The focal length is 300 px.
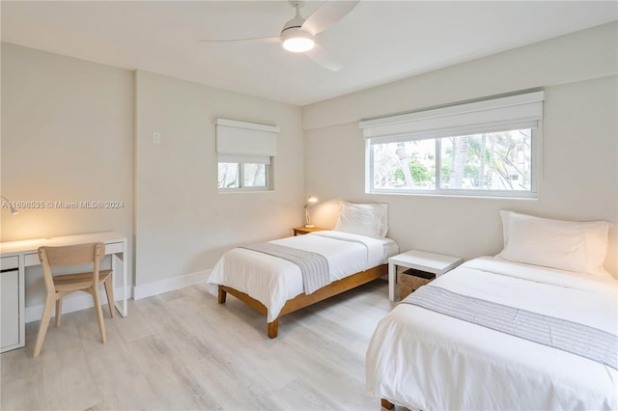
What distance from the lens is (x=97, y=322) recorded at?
268cm

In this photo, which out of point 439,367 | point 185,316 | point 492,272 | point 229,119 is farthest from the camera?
point 229,119

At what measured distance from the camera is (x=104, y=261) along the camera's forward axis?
3096mm

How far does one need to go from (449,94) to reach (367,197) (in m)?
1.57

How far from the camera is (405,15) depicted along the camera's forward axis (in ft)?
7.04

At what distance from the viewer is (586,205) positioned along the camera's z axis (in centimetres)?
248

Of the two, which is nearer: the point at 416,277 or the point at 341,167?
the point at 416,277

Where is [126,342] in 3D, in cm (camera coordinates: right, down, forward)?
(-146, 109, 235)

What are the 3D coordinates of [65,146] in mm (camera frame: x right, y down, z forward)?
(-2353, -573, 2855)

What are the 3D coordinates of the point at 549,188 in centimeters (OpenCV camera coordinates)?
(216, -15, 265)

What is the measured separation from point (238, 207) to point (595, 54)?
3.88 m

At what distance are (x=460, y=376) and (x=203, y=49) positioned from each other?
302cm

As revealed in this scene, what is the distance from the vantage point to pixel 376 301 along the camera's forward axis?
317 centimetres

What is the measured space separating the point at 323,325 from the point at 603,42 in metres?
3.22

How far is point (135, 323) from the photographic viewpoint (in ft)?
8.73

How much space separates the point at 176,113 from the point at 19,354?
2575 millimetres

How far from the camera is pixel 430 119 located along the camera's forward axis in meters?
3.36

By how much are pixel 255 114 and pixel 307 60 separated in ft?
4.86

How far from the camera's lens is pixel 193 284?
3.65 m

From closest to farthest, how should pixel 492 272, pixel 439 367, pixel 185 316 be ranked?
pixel 439 367
pixel 492 272
pixel 185 316

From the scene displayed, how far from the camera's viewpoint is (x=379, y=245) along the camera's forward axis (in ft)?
11.3

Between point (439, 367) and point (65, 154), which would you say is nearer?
point (439, 367)

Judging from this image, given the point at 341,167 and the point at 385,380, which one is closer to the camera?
the point at 385,380
